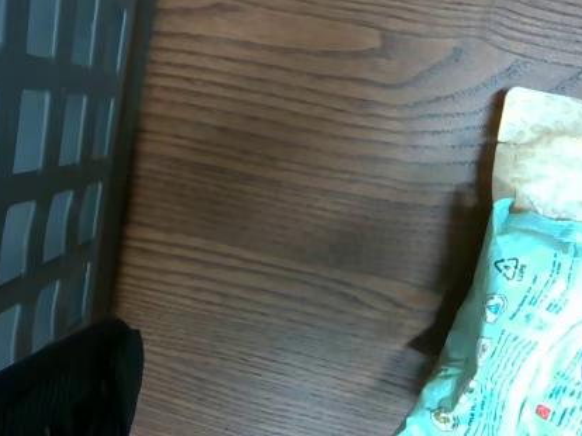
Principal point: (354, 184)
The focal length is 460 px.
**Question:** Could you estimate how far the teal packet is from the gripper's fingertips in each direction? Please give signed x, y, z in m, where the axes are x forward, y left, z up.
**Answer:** 0.085, -0.081, -0.006

